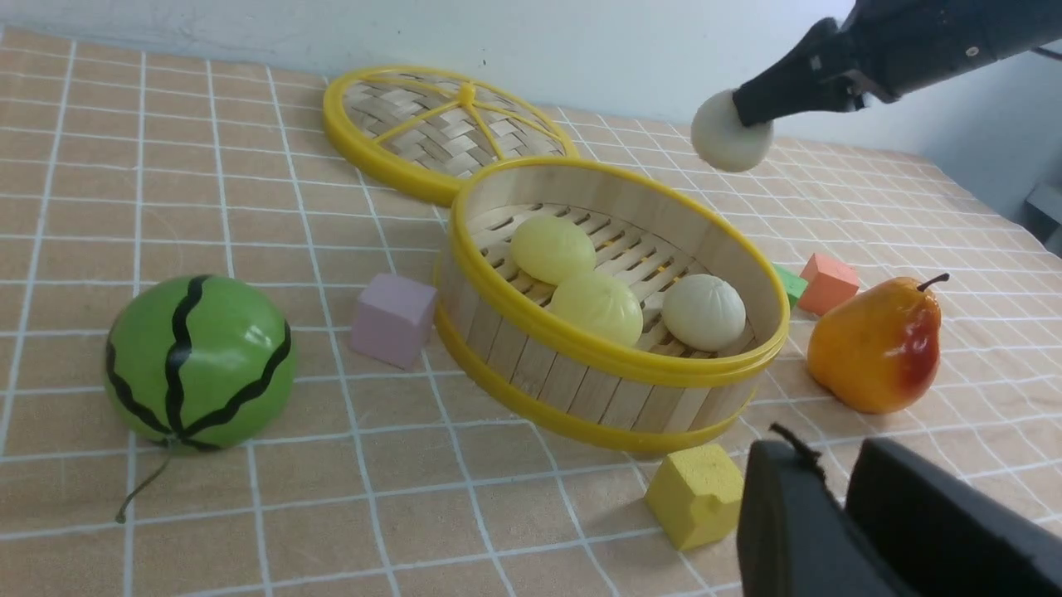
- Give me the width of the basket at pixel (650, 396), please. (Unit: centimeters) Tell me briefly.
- That'd be about 19.3 cm.
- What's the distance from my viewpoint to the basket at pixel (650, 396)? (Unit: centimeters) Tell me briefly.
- Looks like 39.0 cm.
